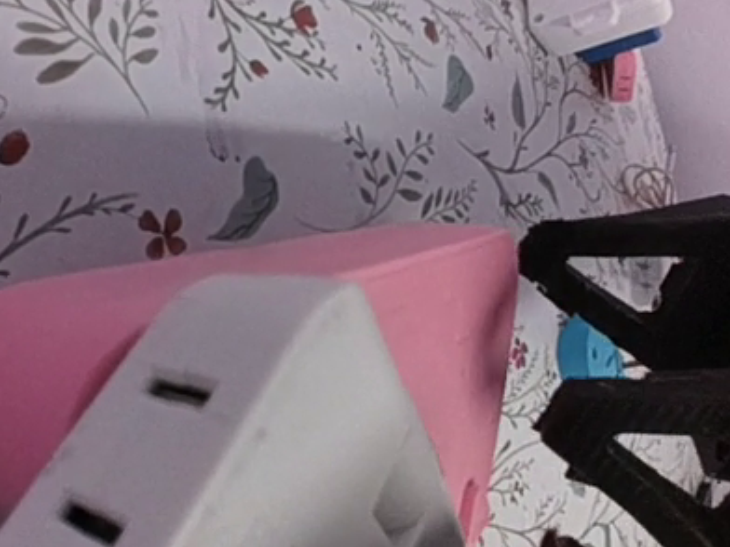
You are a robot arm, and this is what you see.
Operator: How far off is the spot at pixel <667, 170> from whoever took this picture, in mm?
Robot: 591 millimeters
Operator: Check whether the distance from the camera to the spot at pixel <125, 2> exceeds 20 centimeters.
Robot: no
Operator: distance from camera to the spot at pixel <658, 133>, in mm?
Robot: 582 millimeters
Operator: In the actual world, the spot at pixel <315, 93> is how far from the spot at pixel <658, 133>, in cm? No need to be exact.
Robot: 51 centimeters
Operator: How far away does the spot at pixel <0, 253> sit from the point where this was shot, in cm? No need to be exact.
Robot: 10 centimeters
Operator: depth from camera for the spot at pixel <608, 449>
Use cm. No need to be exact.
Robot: 13 centimeters
